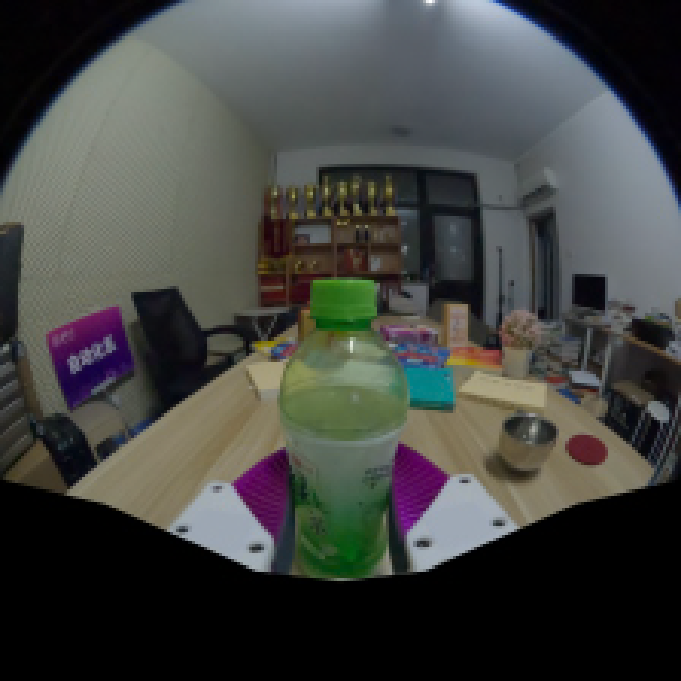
* **the point at (332, 171) depth:** 3.07 m
* **true distance the point at (332, 171) to the wooden table at pixel (183, 457):** 3.69 m
* **the wooden table at pixel (183, 457) observed depth:** 0.28 m
* **which nearer the point at (381, 190) or the point at (250, 411):** the point at (250, 411)
* **depth to the point at (439, 132):** 2.38 m
* **the point at (193, 159) depth estimate:** 1.50 m
* **closer one (the point at (180, 360), the point at (229, 481)):** the point at (229, 481)
